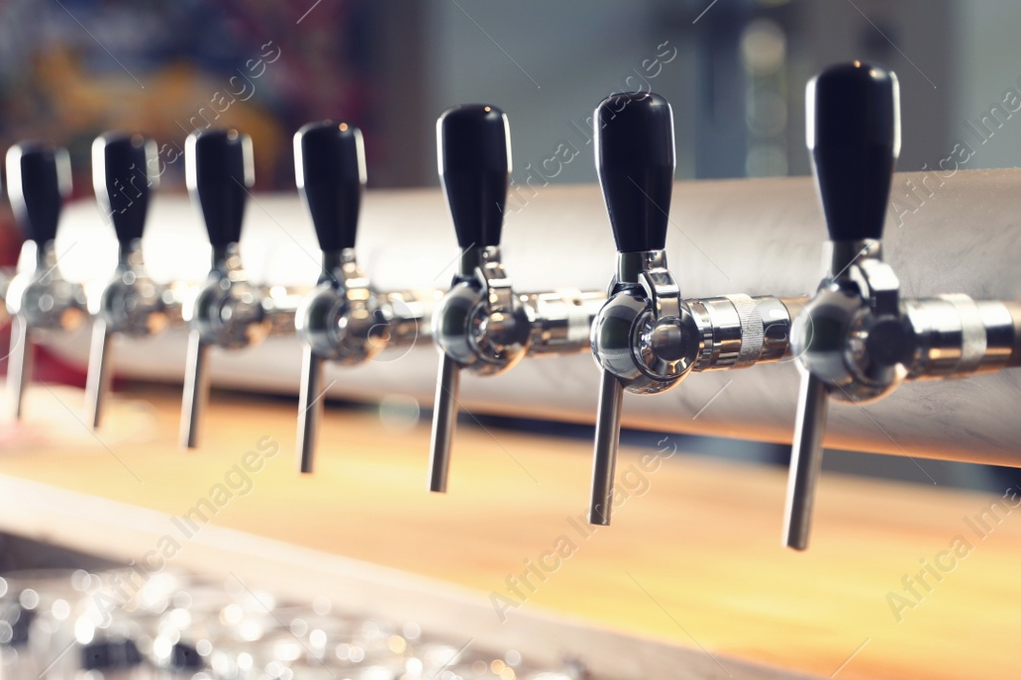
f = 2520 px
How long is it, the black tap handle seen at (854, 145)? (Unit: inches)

3.1 in.

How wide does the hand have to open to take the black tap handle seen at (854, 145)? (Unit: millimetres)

40 mm.

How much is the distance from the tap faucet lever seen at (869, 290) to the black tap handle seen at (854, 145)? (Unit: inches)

2.5 in.

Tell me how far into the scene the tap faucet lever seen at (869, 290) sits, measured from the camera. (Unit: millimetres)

1101 mm.

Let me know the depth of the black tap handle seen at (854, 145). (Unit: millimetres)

1101 mm.

